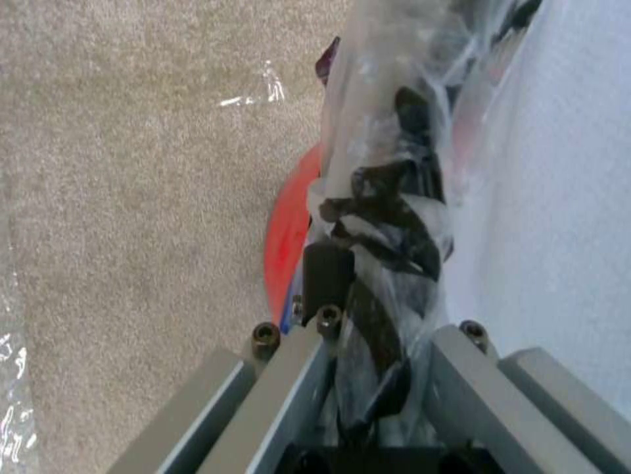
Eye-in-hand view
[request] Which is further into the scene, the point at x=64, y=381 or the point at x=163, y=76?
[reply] The point at x=163, y=76
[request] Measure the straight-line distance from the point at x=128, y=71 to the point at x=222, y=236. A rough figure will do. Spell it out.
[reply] Eighteen centimetres
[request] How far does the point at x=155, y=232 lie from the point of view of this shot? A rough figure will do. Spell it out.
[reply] Thirty-six centimetres
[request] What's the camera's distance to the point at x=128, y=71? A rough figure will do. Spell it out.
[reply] Thirty-six centimetres
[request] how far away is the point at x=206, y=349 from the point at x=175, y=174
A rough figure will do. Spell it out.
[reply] Sixteen centimetres
